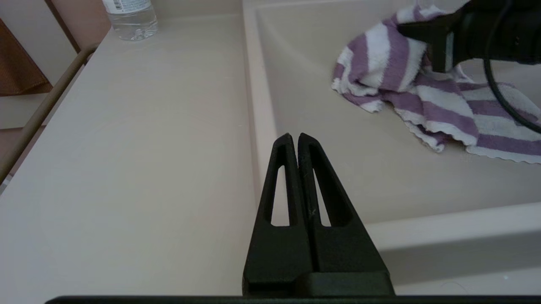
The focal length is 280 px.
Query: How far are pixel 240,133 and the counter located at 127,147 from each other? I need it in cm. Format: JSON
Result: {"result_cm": 12.0}
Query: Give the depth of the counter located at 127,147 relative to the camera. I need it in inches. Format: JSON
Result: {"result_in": 11.2}
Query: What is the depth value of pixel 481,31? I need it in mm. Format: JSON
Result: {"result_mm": 254}
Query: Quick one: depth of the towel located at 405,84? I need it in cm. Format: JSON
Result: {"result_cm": 34.7}
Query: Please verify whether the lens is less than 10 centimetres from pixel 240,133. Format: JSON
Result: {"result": false}
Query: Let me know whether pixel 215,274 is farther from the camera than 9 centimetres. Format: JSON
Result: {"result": true}
